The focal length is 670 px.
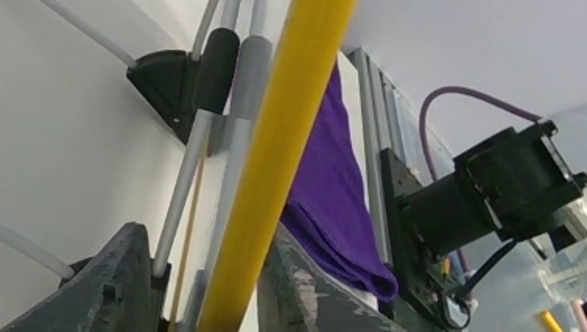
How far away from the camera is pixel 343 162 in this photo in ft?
1.824

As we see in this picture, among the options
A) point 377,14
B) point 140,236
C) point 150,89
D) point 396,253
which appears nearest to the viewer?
point 140,236

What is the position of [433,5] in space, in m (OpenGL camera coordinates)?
(0.166, 0.195, -0.836)

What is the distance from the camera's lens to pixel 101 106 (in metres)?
0.346

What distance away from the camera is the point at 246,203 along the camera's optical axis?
3.73 inches

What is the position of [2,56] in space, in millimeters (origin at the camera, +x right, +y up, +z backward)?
(-136, 51, -298)

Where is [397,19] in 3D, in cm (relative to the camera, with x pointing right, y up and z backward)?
(12.6, 18.1, -84.8)

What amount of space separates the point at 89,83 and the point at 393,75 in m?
0.605

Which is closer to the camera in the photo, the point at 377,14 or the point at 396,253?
the point at 396,253

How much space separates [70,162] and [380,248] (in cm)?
32.5

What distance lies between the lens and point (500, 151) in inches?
22.46

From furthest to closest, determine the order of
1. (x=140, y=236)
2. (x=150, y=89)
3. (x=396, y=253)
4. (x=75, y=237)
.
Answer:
(x=396, y=253) > (x=150, y=89) > (x=75, y=237) > (x=140, y=236)

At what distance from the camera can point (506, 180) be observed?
1.870ft

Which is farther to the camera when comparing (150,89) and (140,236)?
(150,89)

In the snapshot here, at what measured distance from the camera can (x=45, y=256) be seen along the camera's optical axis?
256 mm

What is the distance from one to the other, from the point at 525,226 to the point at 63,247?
41.6 cm

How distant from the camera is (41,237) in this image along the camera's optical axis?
26.5 centimetres

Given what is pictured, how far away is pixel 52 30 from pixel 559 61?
2.326ft

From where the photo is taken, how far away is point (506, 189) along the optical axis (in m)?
0.571

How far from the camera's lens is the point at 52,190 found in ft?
0.932

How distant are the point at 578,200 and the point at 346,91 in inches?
9.83
